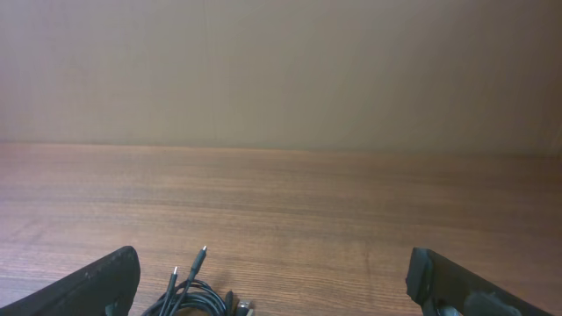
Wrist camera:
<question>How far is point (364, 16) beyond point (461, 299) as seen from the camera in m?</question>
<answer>0.445 meters</answer>
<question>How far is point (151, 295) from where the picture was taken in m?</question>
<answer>0.300 meters</answer>
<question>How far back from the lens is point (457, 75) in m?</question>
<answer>0.540 meters</answer>
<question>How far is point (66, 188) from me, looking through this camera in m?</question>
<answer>0.504 meters</answer>
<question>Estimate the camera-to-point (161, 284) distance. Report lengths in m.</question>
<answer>0.311 meters</answer>
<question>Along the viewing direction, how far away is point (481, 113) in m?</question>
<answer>0.564 meters</answer>
